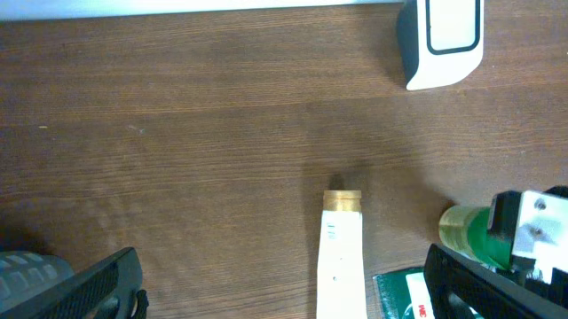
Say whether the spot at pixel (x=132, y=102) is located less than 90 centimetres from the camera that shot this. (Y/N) Y
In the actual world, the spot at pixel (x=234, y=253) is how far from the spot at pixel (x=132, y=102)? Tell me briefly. I'd say 25.0 centimetres.
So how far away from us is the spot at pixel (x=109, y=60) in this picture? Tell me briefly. It's 40.0 centimetres away.
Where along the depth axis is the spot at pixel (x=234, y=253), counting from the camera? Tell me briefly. Approximately 37.8 centimetres.
